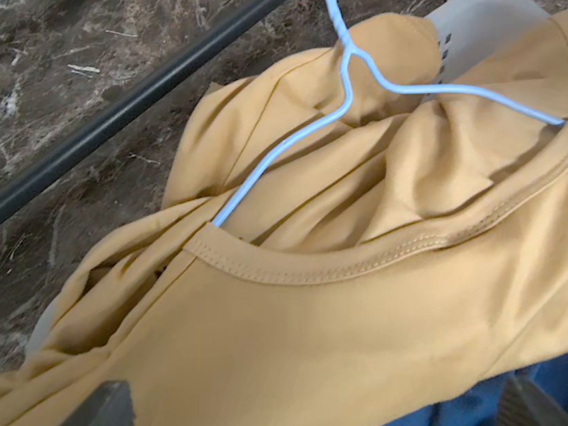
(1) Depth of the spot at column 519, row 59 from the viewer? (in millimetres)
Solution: approximately 246 mm
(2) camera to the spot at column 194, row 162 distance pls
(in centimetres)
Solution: approximately 21.6 cm
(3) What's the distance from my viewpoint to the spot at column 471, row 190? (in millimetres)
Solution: approximately 189 mm
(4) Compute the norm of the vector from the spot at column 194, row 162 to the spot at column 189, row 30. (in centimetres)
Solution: approximately 22.1 cm
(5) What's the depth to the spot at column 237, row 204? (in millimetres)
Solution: approximately 204 mm
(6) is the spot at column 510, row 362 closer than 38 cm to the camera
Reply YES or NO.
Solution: YES
